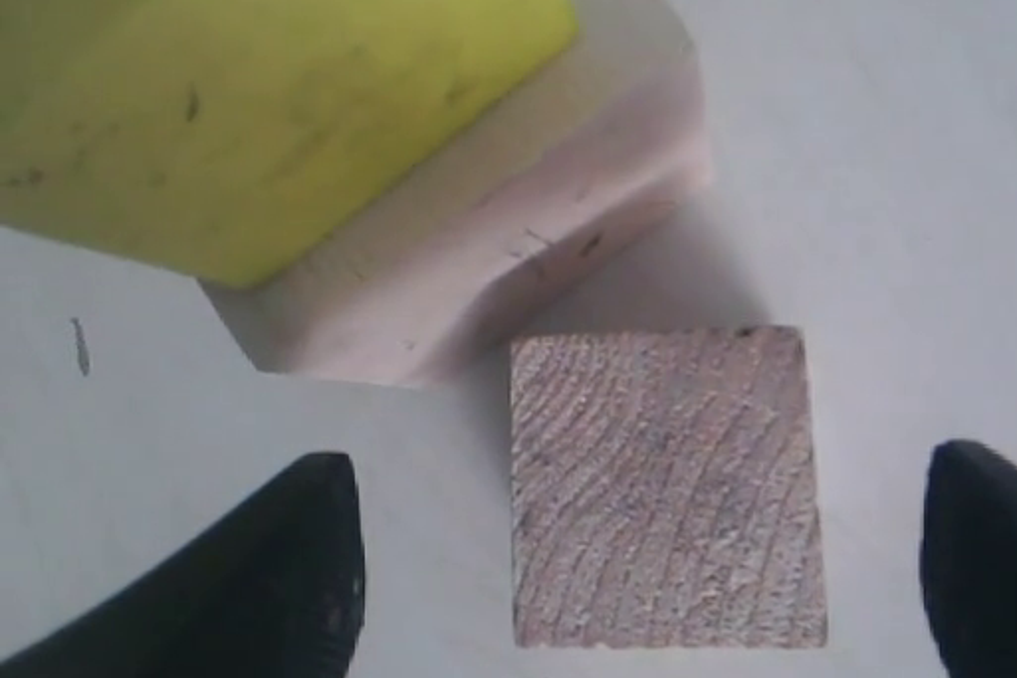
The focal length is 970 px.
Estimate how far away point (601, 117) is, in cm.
14.2
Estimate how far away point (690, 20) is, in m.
0.224
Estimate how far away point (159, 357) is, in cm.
22.4
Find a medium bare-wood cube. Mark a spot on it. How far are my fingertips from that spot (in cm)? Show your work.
Where the fingertips would meet: at (643, 521), depth: about 12.0 cm
Medium bare-wood cube: at (667, 518), depth: about 15.5 cm
Forward = object depth - fingertip depth = 15.5 - 12.0 = 3.5 cm
Right of the fingertips: about 0.4 cm
Down from the fingertips: about 0.9 cm
Straight-line distance = sqrt(forward^2 + right^2 + down^2) = sqrt(3.5^2 + 0.4^2 + 0.9^2) = 3.6 cm
